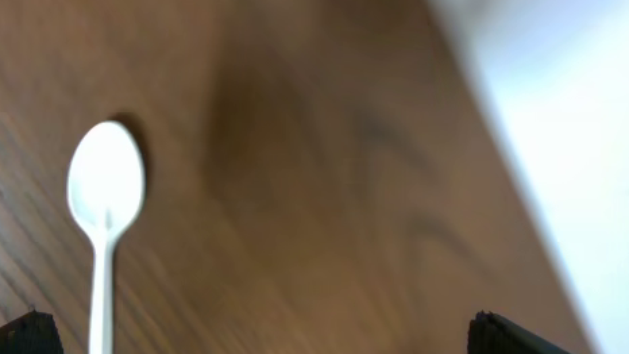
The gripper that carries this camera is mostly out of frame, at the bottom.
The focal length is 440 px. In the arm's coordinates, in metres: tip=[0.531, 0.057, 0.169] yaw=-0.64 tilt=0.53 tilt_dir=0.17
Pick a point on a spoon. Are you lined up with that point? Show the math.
Spoon: at (107, 166)
Going straight down, the gripper lands at: (143, 217)
Offset right in the picture ≈ -0.021 m
Offset up in the picture ≈ 0.030 m
Picture right, in the arm's axes = (cos(yaw), sin(yaw)) = (cos(-0.64), sin(-0.64)) = (0.802, -0.597)
Picture up, in the arm's axes = (-sin(yaw), cos(yaw)) = (0.597, 0.802)
Move = offset right · picture right + offset up · picture up = -0.021 · (0.802, -0.597) + 0.030 · (0.597, 0.802) = (0.001, 0.037) m
Goal = tip + move = (0.531, 0.057) + (0.001, 0.037) = (0.532, 0.094) m
Distance to move = √(0.001² + 0.037²) = 0.037 m
Lined up (within 0.02 m)? 0.037 ≥ 0.02, so no
